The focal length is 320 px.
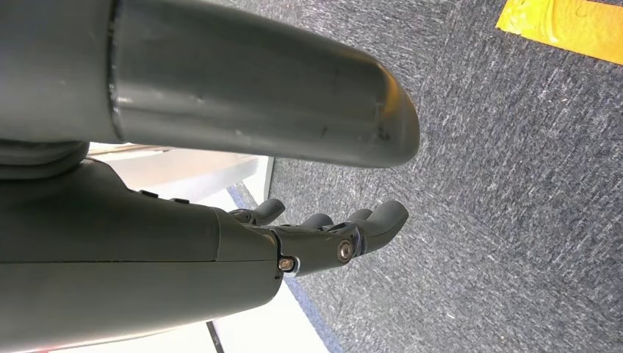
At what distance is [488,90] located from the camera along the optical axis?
0.374 metres

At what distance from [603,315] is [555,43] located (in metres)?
0.283

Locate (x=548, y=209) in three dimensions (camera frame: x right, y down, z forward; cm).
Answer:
(26.4, 3.2, 34.8)

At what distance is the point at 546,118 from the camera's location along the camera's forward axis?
0.332 metres

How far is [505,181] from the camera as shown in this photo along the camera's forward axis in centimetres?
37.9

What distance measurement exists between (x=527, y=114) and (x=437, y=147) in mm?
119

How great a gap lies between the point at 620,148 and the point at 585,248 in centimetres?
10.6

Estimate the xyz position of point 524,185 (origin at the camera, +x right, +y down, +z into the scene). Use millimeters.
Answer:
(247, 6, 363)

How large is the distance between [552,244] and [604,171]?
0.309ft

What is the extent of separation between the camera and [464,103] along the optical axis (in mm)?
401

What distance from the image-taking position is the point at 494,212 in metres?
0.397

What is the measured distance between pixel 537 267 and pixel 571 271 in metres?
0.033

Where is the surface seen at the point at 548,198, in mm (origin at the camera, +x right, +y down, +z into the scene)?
(263, 19, 346)

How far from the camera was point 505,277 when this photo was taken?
40.0cm

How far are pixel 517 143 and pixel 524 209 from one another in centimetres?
7.9

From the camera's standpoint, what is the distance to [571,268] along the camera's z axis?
0.340 m

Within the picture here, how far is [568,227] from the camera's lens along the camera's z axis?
1.103ft

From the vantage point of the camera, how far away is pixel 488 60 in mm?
367
